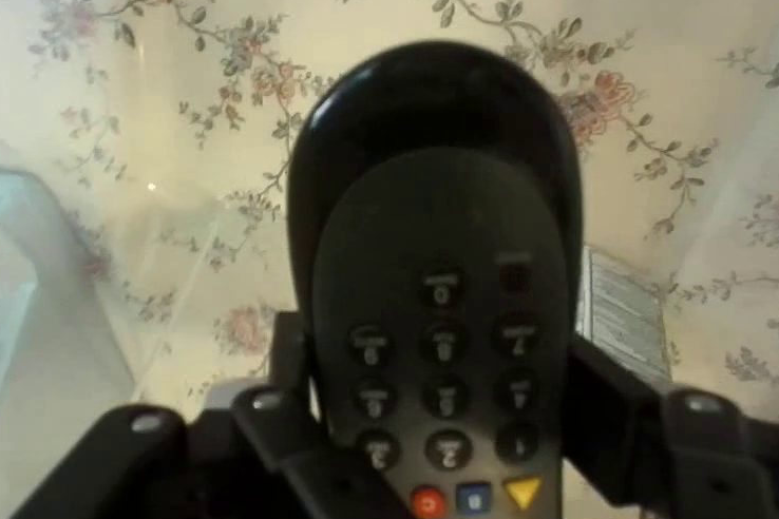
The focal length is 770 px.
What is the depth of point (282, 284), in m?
0.493
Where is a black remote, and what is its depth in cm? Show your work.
Pixel: (436, 294)
Opposite edges: (307, 321), (569, 339)
Apparent size = √((569 − 307)² + (339 − 321)²) = 263 px
Real size ≈ 4.8 cm
Distance = focal length × real size / apparent size = 770 × 4.8 / 263 = 14.1 cm
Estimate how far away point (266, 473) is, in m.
0.105
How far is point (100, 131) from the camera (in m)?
0.473
